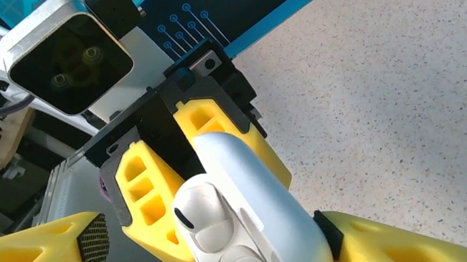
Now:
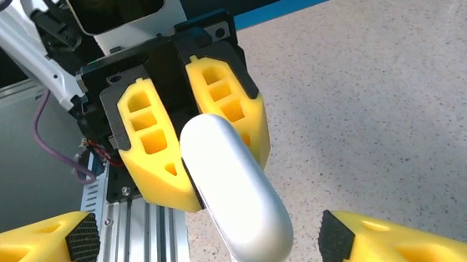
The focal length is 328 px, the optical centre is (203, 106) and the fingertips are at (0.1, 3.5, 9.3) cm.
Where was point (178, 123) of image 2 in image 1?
[184, 178]
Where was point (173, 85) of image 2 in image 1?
[177, 133]
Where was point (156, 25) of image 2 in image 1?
[147, 77]
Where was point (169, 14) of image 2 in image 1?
[153, 63]
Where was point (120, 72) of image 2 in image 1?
[118, 139]
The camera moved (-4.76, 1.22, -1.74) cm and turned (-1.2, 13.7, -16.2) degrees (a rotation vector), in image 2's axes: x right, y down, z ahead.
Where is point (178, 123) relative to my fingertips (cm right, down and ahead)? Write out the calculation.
In image 1: (184, 178)
Lens distortion: small
Corrected for the turn = (184, 178) rotated by (1.2, -13.7, 16.2) degrees = (84, 154)
Parallax in x = 84 - 178 = -94 px
Pixels from centre = 84 - 203 = -119 px
Depth = (focal length × move right - pixels from centre × move ahead) / parallax = (328 × (-4.76) - (-119) × (-1.74)) / (-94) = (-1561.28 - 207.06) / (-94) = -1768.34 / (-94) = 18.8 cm
Right of the camera = (x - centre x) × depth / focal length = (178 - 203) × 18.8 / 328 = -1.4 cm
Down from the camera = (y - centre y) × depth / focal length = (123 - 106) × 18.8 / 328 = 1.0 cm
Offset = (right, down, depth) - fingertips = (-1.4, 1.0, 18.8) - (0.1, 3.5, 9.3) = (-1.5, -2.5, 9.5) cm
Would closing now pinch that exact spot? no
